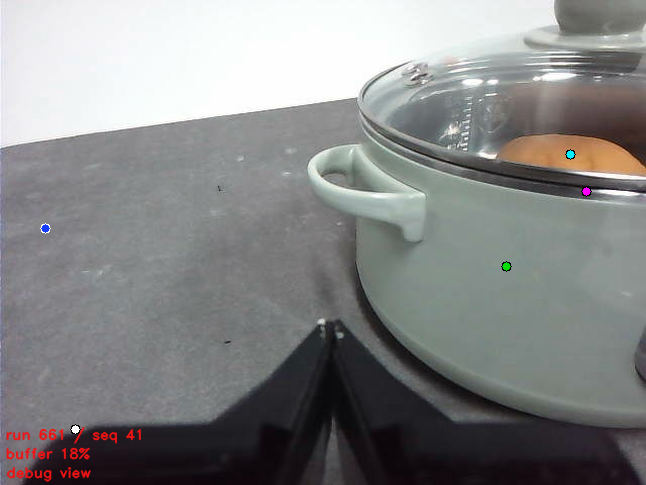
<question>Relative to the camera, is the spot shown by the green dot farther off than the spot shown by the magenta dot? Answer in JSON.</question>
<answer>{"answer": true}</answer>
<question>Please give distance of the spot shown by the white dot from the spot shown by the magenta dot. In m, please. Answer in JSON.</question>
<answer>{"answer_m": 0.28}</answer>
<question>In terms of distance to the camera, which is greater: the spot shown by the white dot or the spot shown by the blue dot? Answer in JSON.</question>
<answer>{"answer": "spot shown by the blue dot"}</answer>
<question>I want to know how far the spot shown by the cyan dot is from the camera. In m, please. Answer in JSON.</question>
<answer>{"answer_m": 0.27}</answer>
